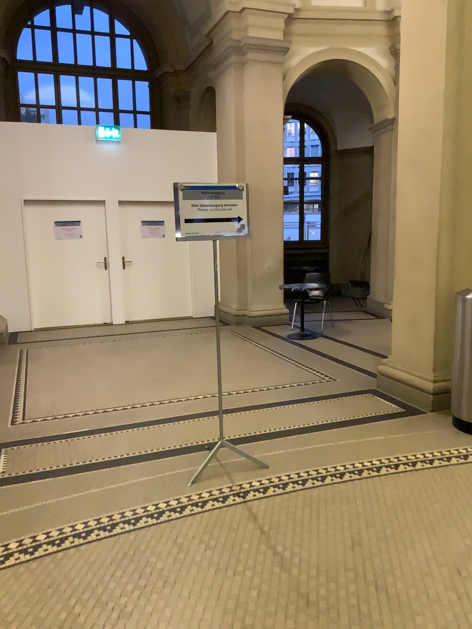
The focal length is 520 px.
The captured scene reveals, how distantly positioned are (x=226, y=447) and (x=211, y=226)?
4.92 ft

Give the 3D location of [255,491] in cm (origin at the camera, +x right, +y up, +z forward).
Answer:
(12, -103, 293)

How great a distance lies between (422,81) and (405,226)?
1.13 meters

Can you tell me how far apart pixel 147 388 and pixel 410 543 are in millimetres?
2968

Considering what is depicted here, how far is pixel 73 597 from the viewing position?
2.10m

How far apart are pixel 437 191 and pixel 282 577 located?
307 cm

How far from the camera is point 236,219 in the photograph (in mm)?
3125

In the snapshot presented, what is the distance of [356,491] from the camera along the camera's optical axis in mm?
2914

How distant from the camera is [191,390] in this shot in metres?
4.79

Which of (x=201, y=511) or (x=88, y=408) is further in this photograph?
(x=88, y=408)

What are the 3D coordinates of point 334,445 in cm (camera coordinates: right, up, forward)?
(67, -93, 354)

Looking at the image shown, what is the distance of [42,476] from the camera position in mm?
3154

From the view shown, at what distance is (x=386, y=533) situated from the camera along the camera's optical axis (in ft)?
8.21

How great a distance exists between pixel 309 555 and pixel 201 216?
1.87 m

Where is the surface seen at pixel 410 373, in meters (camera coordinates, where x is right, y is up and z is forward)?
(1.49, -0.56, 4.42)

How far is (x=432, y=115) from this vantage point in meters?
4.01

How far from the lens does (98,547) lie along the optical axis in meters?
2.44

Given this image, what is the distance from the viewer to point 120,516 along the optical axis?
2701 mm

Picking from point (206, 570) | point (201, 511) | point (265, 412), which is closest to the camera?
point (206, 570)

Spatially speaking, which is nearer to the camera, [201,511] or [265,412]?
[201,511]

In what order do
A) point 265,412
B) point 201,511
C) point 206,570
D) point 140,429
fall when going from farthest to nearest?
1. point 265,412
2. point 140,429
3. point 201,511
4. point 206,570

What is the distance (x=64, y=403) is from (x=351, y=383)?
8.47 ft
